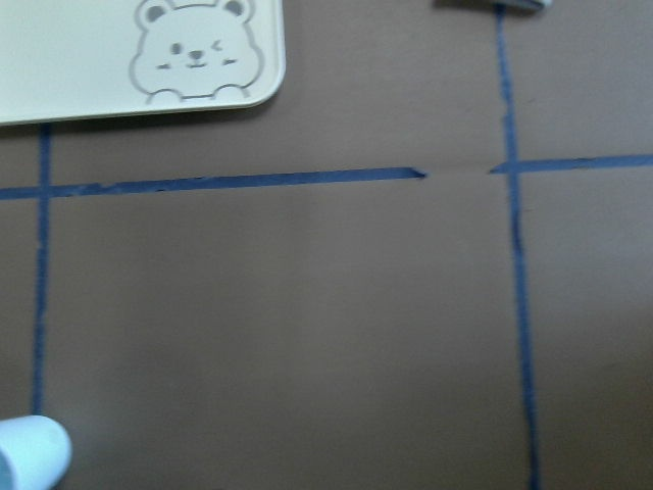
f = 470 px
Input: Say the depth of pixel (296, 98). Report lengths in centimeters. Just the number.
Output: 40.8
Input: If you measured straight from pixel (352, 336) to pixel (296, 98) with a ruler, what would you get in centimeters? Just the number.
Output: 20.8
Input: Work out how far pixel (352, 336) is from the camera's viewpoint. Report lengths in centimeters. Just the number.
Output: 38.8
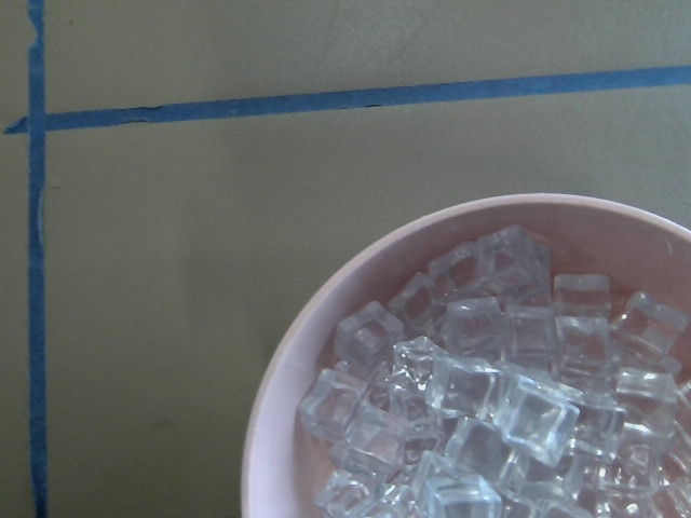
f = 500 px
Input: Say the depth of pixel (258, 166). Report lengths in centimeters. Just the number.
Output: 27.8
Input: If you measured straight from pixel (463, 397) to pixel (258, 166) with a ruler, what would you get in centimeters? Just the number.
Output: 16.2
Input: Work out how far pixel (287, 428) is from the camera's viewpoint. Report lengths in centimeters. Just the number.
Output: 20.6
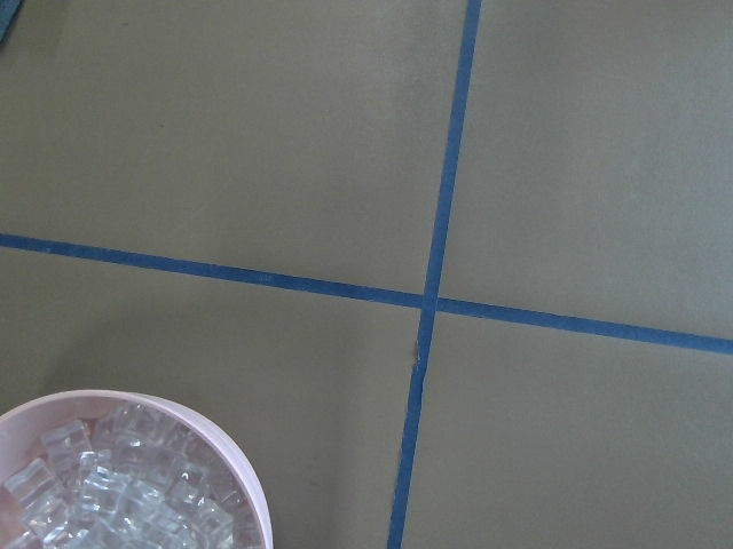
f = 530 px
Input: Say the depth of pixel (441, 161). Report lengths in centimeters. Just the number.
Output: 38.8
Input: If you measured straight from pixel (677, 138) to pixel (534, 387) with a ruler, what would you get in centimeters? Just the number.
Output: 20.6
Input: Work out how far pixel (285, 303) is from the camera's viewpoint. Report lengths in centimeters. Just the number.
Output: 38.7
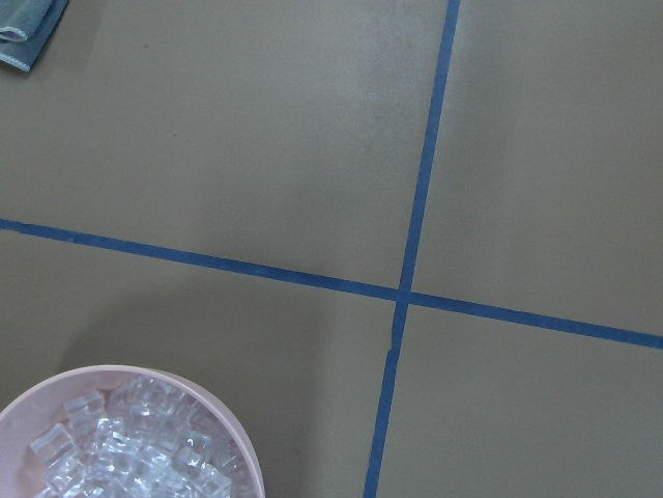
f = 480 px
Input: Say the depth of pixel (410, 238). Report lengths in centimeters. Just the number.
Output: 40.2
Input: If you measured straight from pixel (425, 278) to pixel (449, 150) with a ruler, what would you get in centimeters? Just the number.
Output: 11.0
Input: Work out how far pixel (370, 68) is from the camera's viewpoint. Report lengths in centimeters. Just the number.
Output: 41.7
